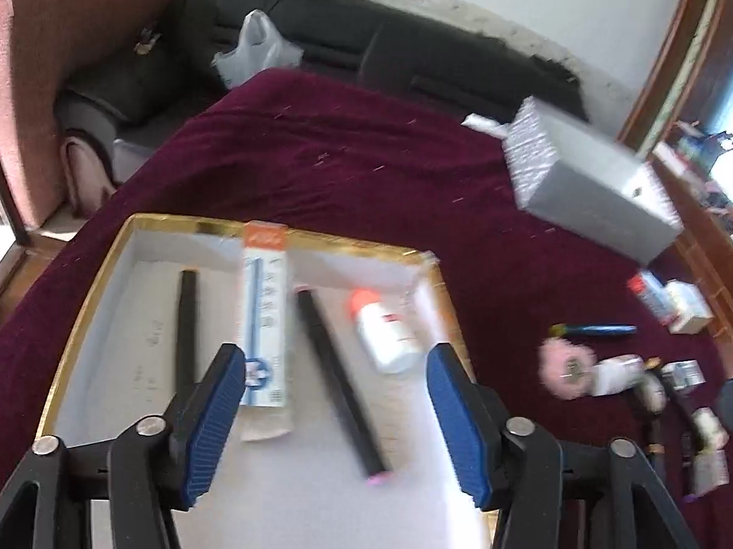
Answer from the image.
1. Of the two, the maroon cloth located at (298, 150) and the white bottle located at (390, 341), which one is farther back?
the maroon cloth
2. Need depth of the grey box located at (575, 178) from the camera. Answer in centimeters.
about 41.0 centimeters
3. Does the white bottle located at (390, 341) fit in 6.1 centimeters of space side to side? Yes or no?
yes
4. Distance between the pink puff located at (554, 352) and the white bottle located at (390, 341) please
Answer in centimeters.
about 15.2 centimeters
